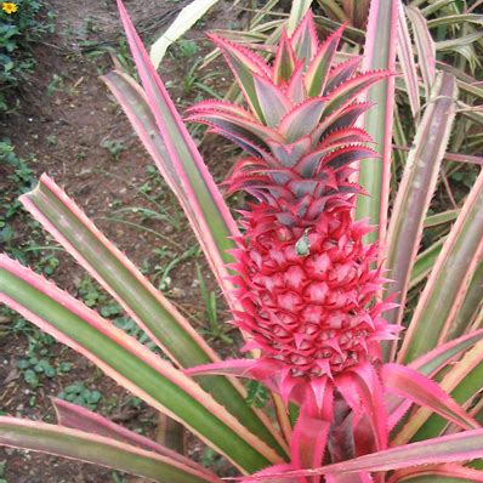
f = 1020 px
Question: How broad is the pineapple crown in centimetres? Round it.
Answer: Around 11 centimetres across.

Question: Camera distance of the pink-striped leaf at pixel (185, 166) in centimetres? Round it.
Answer: Somewhere near 75 centimetres.

Question: Taking depth into account, what's the distance between the pineapple crown at pixel (294, 123) and the pink-striped leaf at pixel (185, 166) in centimetres? Round it.
Answer: Just about 22 centimetres.

